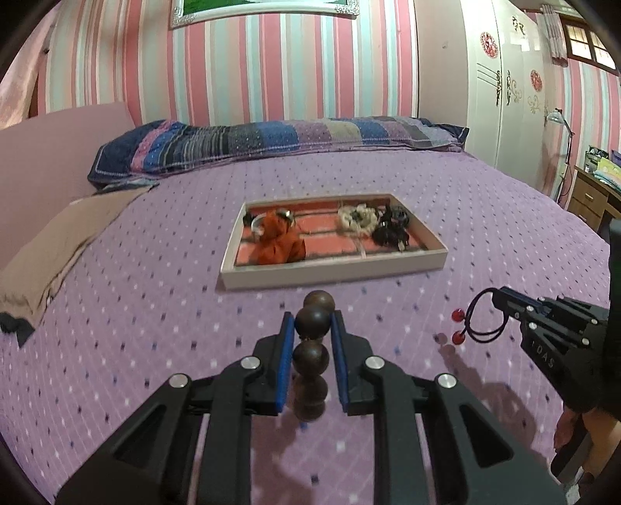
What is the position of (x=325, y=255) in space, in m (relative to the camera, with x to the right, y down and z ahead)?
(0.024, 0.001, 0.382)

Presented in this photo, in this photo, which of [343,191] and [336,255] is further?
[343,191]

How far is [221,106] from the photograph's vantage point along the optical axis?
1.37 metres

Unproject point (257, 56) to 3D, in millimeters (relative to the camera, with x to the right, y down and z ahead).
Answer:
(-372, -1380, 1211)

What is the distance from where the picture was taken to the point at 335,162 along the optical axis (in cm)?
91.0

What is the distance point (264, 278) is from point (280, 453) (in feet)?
0.70

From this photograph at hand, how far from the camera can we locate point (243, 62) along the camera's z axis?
1216mm

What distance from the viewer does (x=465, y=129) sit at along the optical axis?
118.0 cm

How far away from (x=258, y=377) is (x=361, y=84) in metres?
1.98

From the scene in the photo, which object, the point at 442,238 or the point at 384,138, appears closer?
the point at 442,238

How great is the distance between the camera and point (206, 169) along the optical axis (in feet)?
3.06

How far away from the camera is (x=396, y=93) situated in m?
1.53

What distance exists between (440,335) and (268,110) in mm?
1721

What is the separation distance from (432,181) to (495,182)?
394 mm

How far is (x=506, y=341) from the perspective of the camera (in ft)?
0.69

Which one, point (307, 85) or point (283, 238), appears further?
point (307, 85)

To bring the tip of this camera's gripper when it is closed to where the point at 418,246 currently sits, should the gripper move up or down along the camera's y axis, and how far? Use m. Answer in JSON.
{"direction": "up", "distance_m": 0.050}

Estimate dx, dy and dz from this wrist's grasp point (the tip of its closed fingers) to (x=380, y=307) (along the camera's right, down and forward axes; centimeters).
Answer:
(8.6, 3.1, 15.3)

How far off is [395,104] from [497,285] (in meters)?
1.86

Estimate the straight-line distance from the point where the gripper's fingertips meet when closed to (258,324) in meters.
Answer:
0.16

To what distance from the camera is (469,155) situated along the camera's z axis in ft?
3.89

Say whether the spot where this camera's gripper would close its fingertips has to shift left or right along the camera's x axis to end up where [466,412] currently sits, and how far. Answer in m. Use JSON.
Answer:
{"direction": "right", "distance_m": 0.044}

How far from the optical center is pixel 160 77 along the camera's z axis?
109.4cm

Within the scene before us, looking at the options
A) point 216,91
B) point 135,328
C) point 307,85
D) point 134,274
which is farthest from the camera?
point 307,85

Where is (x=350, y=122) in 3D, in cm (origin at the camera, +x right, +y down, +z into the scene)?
(21.4, -71.2, 113.5)

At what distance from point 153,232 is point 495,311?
0.68 metres

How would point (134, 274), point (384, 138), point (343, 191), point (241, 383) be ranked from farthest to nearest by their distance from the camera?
point (384, 138) → point (343, 191) → point (134, 274) → point (241, 383)
